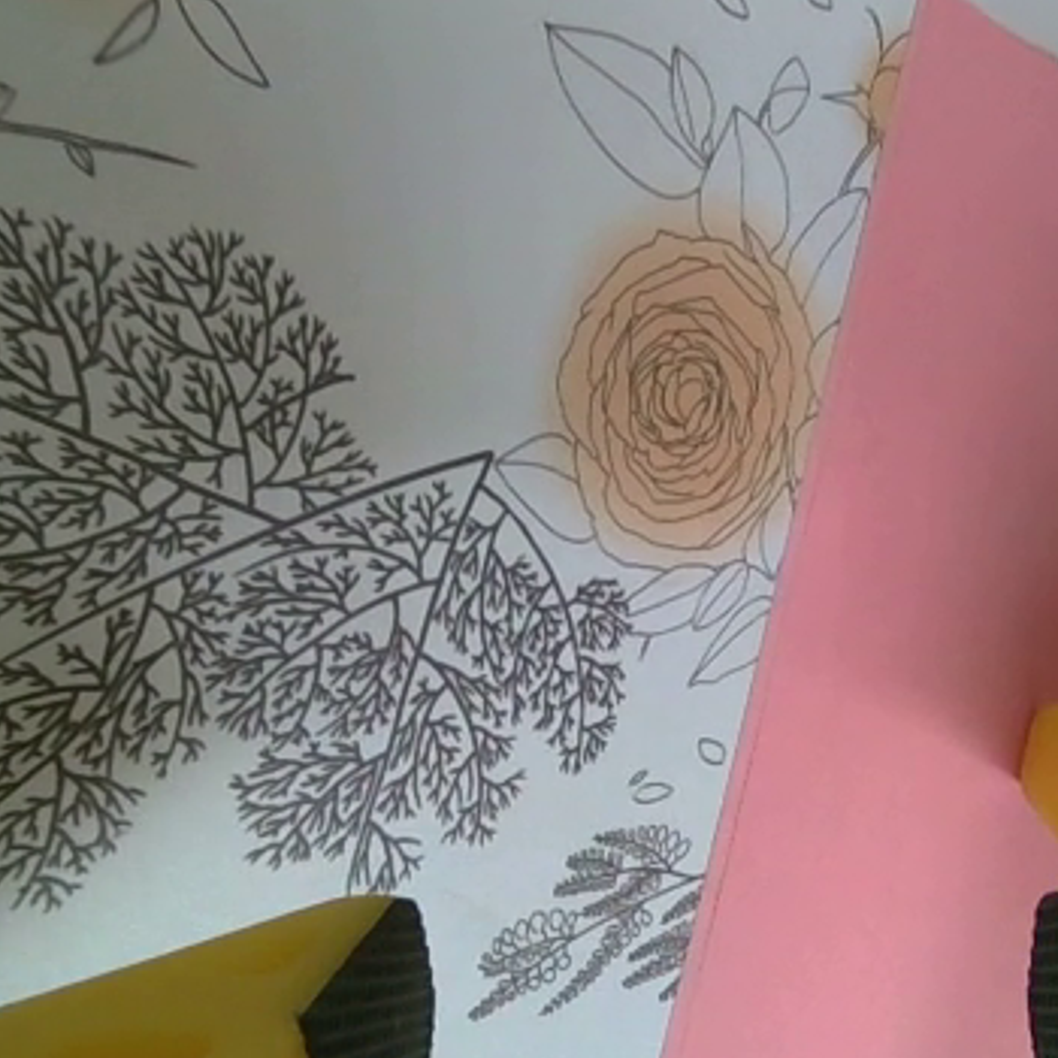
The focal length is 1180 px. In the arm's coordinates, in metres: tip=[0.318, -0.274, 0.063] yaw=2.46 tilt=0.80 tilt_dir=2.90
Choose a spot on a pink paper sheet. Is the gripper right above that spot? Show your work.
Pink paper sheet: pixel (1050, 352)
Where the gripper would land: (435, 790)
Offset right in the image ~ 0.109 m
Offset up in the image ~ 0.045 m
Image right, in the arm's axes = (cos(yaw), sin(yaw)) = (cos(2.46), sin(2.46)) = (-0.777, 0.630)
Image up, in the arm's axes = (-sin(yaw), cos(yaw)) = (-0.630, -0.777)
Move = offset right * image right + offset up * image up = 0.109 * (-0.777, 0.630) + 0.045 * (-0.630, -0.777) = (-0.113, 0.034) m
Target = tip + move = (0.318, -0.274) + (-0.113, 0.034) = (0.205, -0.240) m
Distance to move = sqrt((-0.113)**2 + 0.034**2) = 0.118 m
Lined up (within 0.02 m)? 0.118 >= 0.02, so no
